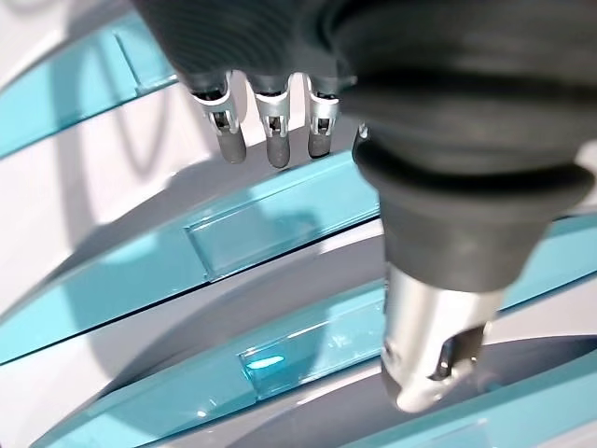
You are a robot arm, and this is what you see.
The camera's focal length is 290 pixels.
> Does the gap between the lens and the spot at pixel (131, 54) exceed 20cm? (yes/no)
no
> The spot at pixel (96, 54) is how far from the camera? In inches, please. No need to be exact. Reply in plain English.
The spot at pixel (96, 54) is at a depth of 5in.
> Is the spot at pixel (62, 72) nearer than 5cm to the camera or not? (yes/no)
no
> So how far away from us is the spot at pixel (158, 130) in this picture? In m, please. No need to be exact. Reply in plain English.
The depth of the spot at pixel (158, 130) is 0.13m.
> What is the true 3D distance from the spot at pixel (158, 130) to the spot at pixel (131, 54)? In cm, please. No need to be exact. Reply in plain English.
The distance of the spot at pixel (158, 130) from the spot at pixel (131, 54) is about 3cm.
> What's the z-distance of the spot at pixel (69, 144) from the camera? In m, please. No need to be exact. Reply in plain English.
The range from the camera to the spot at pixel (69, 144) is 0.13m.
